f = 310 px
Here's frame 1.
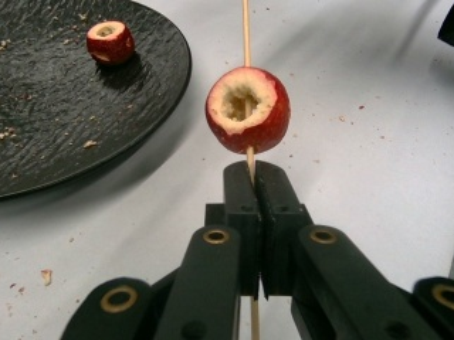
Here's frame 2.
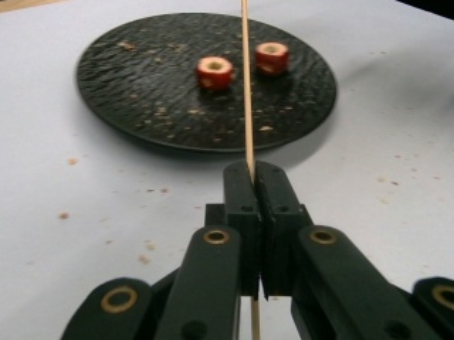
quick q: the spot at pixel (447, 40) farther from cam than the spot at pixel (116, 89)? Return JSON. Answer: {"result": true}
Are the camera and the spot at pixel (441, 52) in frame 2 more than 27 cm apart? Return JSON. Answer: {"result": true}
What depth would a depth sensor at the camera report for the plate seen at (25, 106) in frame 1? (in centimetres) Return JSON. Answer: {"result_cm": 18.7}
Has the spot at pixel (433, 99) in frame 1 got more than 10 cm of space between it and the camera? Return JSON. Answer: {"result": true}
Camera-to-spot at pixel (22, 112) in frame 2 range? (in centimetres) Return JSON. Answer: {"result_cm": 22.5}
